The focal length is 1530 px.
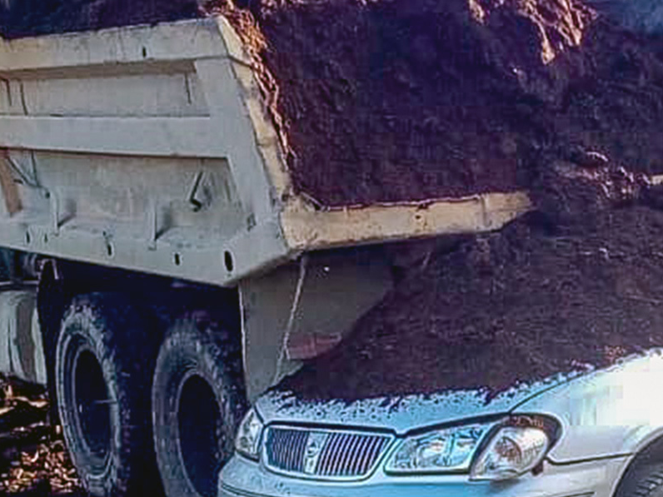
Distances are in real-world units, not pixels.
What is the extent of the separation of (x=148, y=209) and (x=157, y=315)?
77 cm

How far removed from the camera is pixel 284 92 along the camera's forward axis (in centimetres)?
585

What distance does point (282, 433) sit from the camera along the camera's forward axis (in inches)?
216

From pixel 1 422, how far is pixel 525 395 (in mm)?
5644

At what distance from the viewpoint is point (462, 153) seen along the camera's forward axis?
614 centimetres

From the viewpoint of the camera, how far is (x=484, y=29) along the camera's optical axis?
6.47 m

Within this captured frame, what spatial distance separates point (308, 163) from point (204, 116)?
0.51 meters

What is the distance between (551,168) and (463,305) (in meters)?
0.85

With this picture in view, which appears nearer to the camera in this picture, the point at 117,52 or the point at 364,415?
the point at 364,415

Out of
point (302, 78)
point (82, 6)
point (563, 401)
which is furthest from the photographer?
point (82, 6)

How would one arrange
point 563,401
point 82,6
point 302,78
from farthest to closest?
point 82,6 > point 302,78 > point 563,401

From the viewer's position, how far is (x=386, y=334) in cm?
572

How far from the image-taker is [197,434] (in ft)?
22.3

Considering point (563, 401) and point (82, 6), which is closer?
point (563, 401)

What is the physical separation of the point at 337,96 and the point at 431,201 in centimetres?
56

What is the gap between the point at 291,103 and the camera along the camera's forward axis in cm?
584

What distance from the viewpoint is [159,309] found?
730 centimetres

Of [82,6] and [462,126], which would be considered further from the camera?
[82,6]

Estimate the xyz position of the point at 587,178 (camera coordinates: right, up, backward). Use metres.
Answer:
(1.03, 0.28, -6.11)

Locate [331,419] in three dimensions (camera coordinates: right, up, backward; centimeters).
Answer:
(0, -60, -534)

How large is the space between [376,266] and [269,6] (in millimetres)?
1141

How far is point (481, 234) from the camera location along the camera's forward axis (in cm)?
603

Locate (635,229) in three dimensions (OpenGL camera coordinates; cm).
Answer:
(118, 8, -590)
